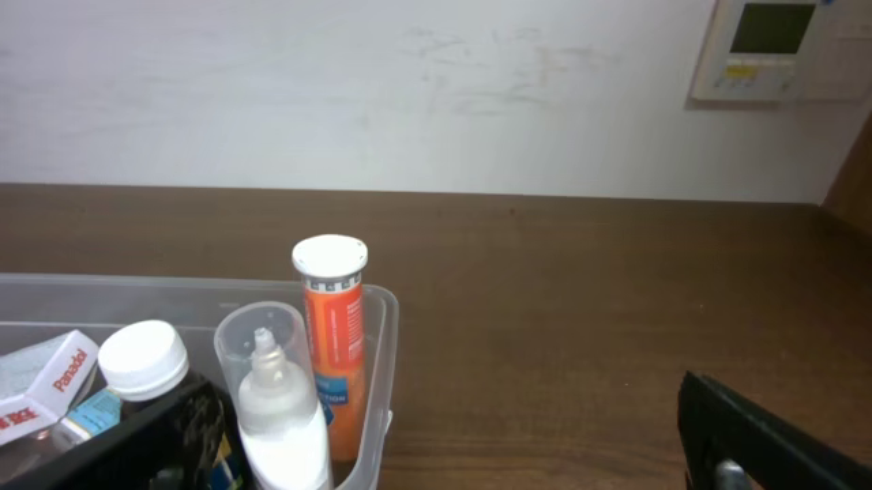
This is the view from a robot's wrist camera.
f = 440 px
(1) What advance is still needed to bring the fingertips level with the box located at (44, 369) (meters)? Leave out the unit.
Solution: 0.11
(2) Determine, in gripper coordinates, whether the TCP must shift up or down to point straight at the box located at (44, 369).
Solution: down
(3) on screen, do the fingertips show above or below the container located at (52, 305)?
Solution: Below.
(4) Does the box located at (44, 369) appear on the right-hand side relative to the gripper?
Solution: No.
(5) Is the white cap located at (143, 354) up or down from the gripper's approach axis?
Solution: down
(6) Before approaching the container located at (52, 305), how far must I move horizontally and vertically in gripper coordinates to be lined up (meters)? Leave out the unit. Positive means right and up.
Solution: (-0.23, -0.07)
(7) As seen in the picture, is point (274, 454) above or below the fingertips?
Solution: Below.
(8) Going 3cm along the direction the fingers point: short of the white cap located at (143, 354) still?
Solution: Yes.
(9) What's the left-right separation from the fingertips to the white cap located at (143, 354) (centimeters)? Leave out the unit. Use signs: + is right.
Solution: -12
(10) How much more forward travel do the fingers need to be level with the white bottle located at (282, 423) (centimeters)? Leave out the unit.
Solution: 4
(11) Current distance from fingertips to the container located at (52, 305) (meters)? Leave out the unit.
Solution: 0.28
